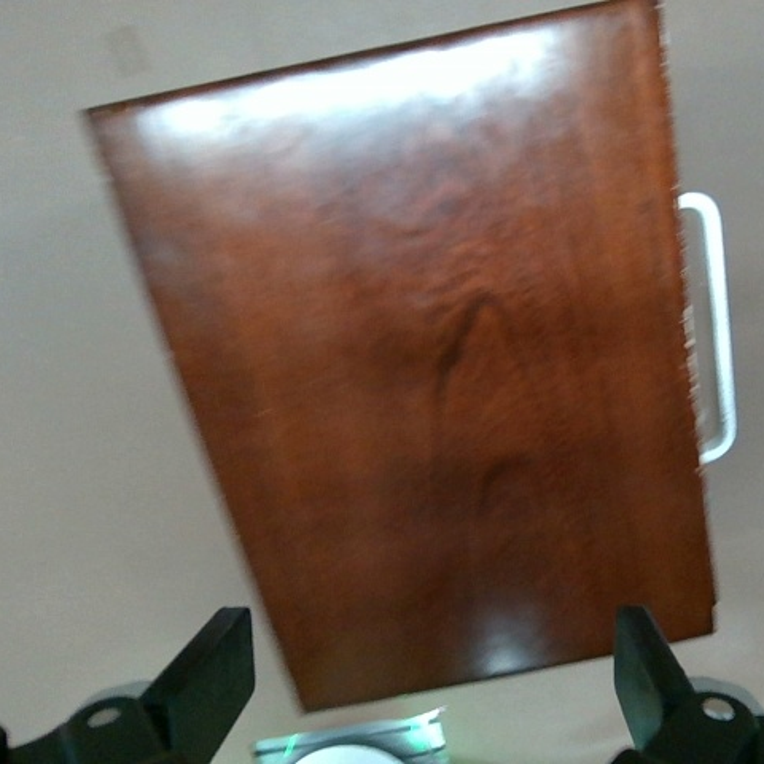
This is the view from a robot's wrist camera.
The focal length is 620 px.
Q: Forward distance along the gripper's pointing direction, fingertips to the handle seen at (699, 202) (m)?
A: 0.344 m
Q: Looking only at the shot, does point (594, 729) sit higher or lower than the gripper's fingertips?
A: lower
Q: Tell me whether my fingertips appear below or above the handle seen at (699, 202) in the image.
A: below
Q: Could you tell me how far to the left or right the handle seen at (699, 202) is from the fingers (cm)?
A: right: 19.1 cm
